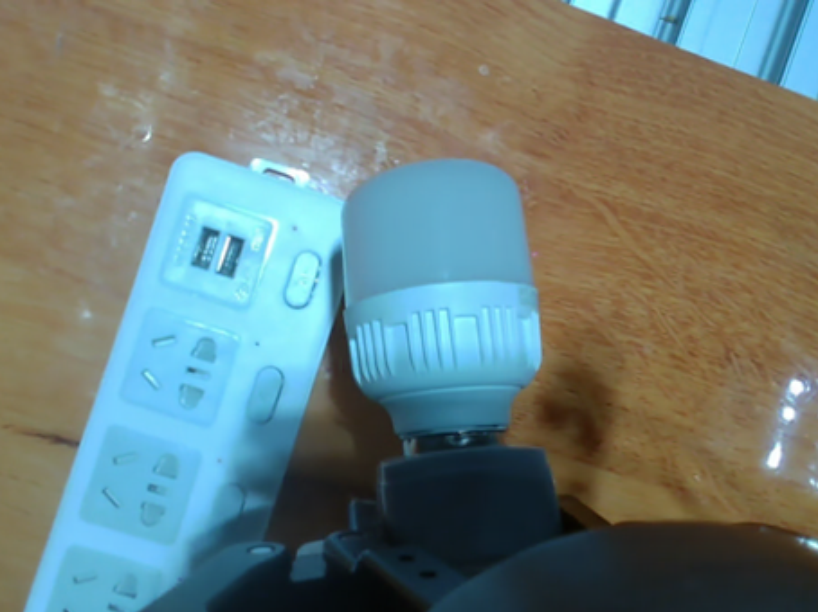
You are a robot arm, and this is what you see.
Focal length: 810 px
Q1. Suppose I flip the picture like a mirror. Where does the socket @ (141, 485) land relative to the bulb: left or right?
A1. Right

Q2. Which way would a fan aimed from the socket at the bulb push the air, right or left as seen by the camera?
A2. Right

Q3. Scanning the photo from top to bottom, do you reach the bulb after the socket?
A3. No

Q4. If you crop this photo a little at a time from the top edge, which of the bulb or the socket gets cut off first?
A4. The bulb

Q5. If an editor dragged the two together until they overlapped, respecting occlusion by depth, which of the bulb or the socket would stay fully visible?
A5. The bulb

